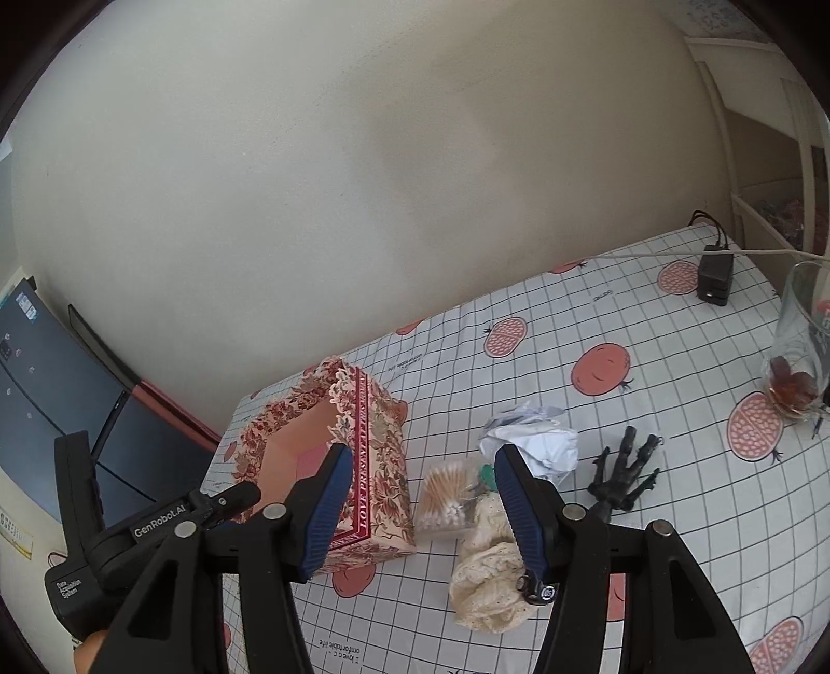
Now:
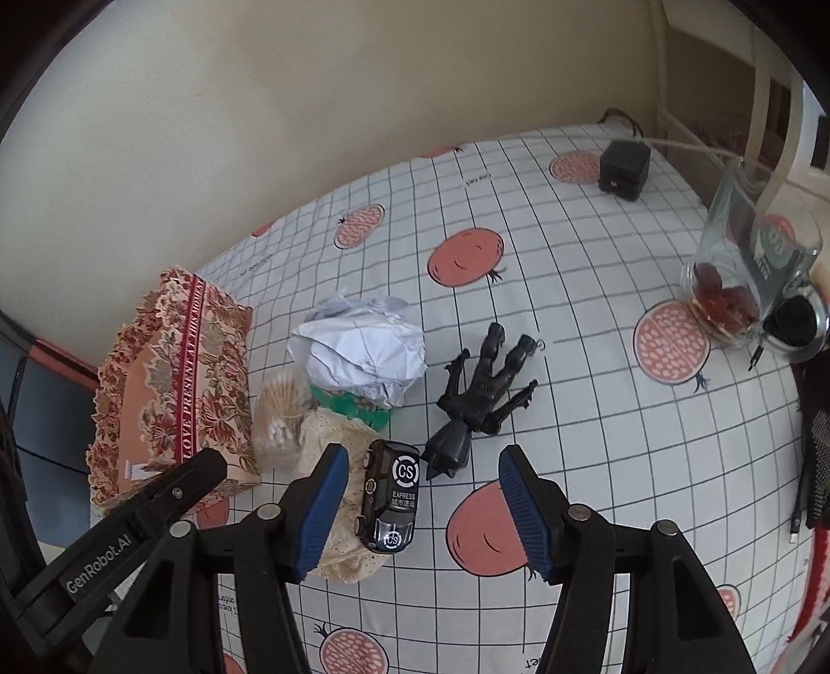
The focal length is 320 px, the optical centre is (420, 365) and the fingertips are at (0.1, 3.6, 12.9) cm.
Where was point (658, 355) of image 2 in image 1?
[745, 440]
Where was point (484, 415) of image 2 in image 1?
[622, 496]
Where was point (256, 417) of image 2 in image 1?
[421, 498]
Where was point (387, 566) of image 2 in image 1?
[531, 619]
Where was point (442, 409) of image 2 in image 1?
[591, 493]
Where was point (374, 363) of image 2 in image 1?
[552, 459]
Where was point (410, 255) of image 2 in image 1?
[555, 368]
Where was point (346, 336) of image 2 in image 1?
[533, 440]
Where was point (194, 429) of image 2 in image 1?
[369, 502]
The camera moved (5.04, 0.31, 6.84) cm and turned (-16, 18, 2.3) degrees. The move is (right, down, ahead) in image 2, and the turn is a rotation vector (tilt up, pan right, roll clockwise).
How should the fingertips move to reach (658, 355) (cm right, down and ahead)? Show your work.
Same point in image 1: (745, 440)
Lens distortion: too large to triangulate
Depth ≈ 17.8 cm
Right of the camera ≈ 16.6 cm
Down from the camera ≈ -0.7 cm
Offset = (right, down, depth) - fingertips = (16.6, -0.7, 17.8) - (0.1, 3.6, 12.9) = (16.5, -4.3, 4.9) cm
Between the fingers? no
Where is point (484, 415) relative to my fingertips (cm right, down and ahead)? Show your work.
Same point in image 1: (622, 496)
Lens distortion: too large to triangulate
Depth ≈ 18.9 cm
Right of the camera = (x - centre x) · depth / focal length = (484 - 420) · 18.9 / 320 = 3.8 cm
Down from the camera = (y - centre y) · depth / focal length = (415 - 365) · 18.9 / 320 = 3.0 cm
Offset = (right, down, depth) - fingertips = (3.8, 3.0, 18.9) - (0.1, 3.6, 12.9) = (3.7, -0.6, 6.0) cm
Between the fingers? no
